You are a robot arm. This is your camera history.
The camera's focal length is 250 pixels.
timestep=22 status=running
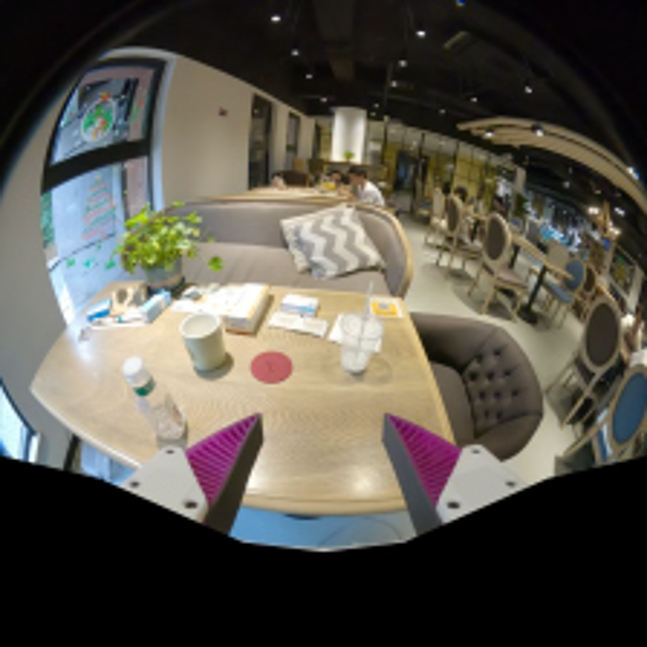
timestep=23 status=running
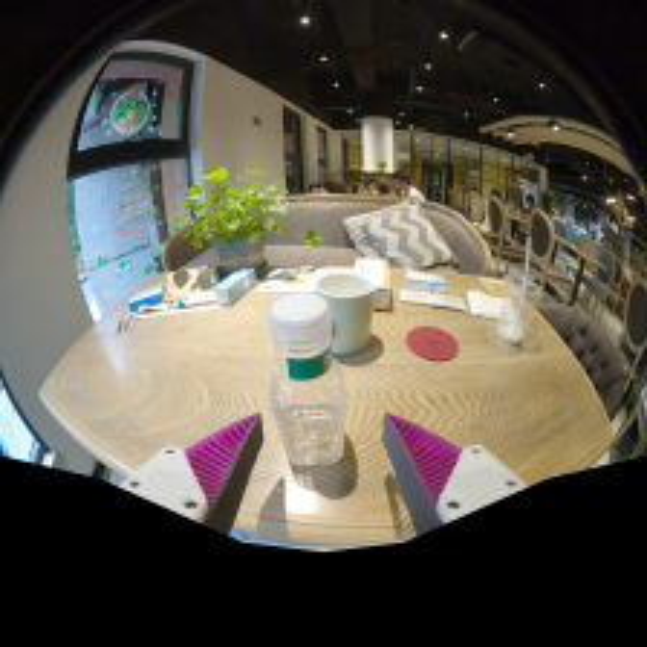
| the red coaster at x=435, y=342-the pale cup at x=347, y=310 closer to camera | The pale cup |
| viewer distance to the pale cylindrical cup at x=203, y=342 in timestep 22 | 0.44m |
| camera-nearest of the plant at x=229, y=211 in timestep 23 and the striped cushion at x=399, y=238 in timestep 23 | The plant |
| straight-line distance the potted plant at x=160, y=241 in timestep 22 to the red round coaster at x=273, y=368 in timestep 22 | 0.49m |
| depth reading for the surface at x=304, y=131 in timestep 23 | 3.74m |
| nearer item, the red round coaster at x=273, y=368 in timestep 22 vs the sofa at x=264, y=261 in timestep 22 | The red round coaster |
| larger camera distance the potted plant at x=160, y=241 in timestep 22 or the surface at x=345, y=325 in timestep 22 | The potted plant at x=160, y=241 in timestep 22 |
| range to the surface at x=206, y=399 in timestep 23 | 0.29m |
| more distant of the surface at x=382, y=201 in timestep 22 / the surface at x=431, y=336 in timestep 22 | The surface at x=382, y=201 in timestep 22 |
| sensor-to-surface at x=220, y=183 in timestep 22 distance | 2.46m |
